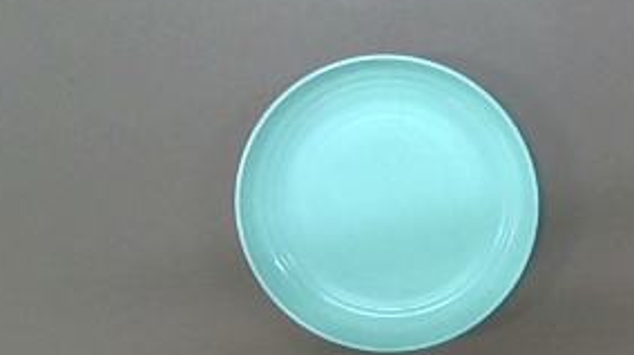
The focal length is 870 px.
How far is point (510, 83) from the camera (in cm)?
57.6
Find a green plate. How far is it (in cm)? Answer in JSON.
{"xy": [389, 197], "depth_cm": 58.3}
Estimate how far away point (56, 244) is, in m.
0.593
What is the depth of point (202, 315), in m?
0.602
